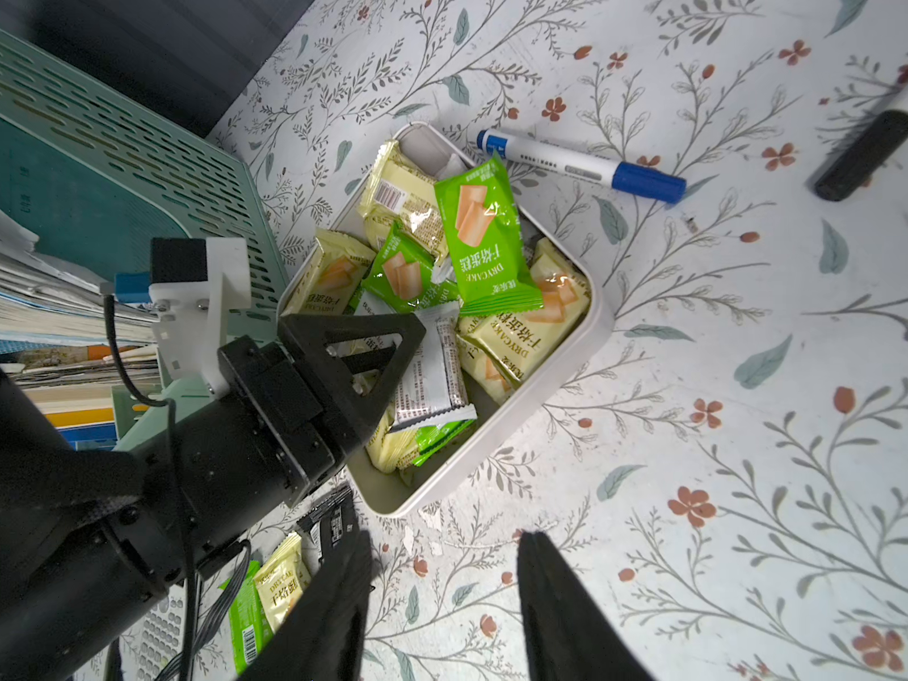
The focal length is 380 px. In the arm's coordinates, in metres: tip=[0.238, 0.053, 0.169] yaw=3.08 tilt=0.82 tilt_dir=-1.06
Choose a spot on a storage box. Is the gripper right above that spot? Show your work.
Storage box: pixel (518, 409)
Going straight down, the gripper lands at: (583, 474)
Error right in the picture ≈ -0.025 m
Error up in the picture ≈ 0.035 m
Picture right, in the arm's axes = (cos(yaw), sin(yaw)) = (cos(3.08), sin(3.08)) = (-0.998, 0.062)
Picture up, in the arm's axes = (-sin(yaw), cos(yaw)) = (-0.062, -0.998)
Move = error right * picture right + error up * picture up = -0.025 * (-0.998, 0.062) + 0.035 * (-0.062, -0.998) = (0.023, -0.036) m
Goal = tip + move = (0.238, 0.053) + (0.023, -0.036) = (0.261, 0.017) m
Length of the move = sqrt(0.023^2 + (-0.036)^2) = 0.043 m
Lined up (within 0.02 m)? 0.043 >= 0.02, so no
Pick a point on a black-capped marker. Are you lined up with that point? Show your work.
Black-capped marker: pixel (891, 117)
Going straight down, the gripper lands at: (583, 474)
Error right in the picture ≈ 0.149 m
Error up in the picture ≈ 0.157 m
Picture right, in the arm's axes = (cos(yaw), sin(yaw)) = (cos(3.08), sin(3.08)) = (-0.998, 0.062)
Picture up, in the arm's axes = (-sin(yaw), cos(yaw)) = (-0.062, -0.998)
Move = error right * picture right + error up * picture up = 0.149 * (-0.998, 0.062) + 0.157 * (-0.062, -0.998) = (-0.158, -0.147) m
Goal = tip + move = (0.238, 0.053) + (-0.158, -0.147) = (0.080, -0.094) m
Length of the move = sqrt((-0.158)^2 + (-0.147)^2) = 0.216 m
Lined up (within 0.02 m)? 0.216 >= 0.02, so no
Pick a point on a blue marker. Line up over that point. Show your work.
Blue marker: pixel (579, 163)
Going straight down, the gripper lands at: (583, 474)
Error right in the picture ≈ 0.012 m
Error up in the picture ≈ 0.179 m
Picture right, in the arm's axes = (cos(yaw), sin(yaw)) = (cos(3.08), sin(3.08)) = (-0.998, 0.062)
Picture up, in the arm's axes = (-sin(yaw), cos(yaw)) = (-0.062, -0.998)
Move = error right * picture right + error up * picture up = 0.012 * (-0.998, 0.062) + 0.179 * (-0.062, -0.998) = (-0.023, -0.178) m
Goal = tip + move = (0.238, 0.053) + (-0.023, -0.178) = (0.215, -0.125) m
Length of the move = sqrt((-0.023)^2 + (-0.178)^2) = 0.179 m
Already lined up (within 0.02 m)? 0.179 >= 0.02, so no
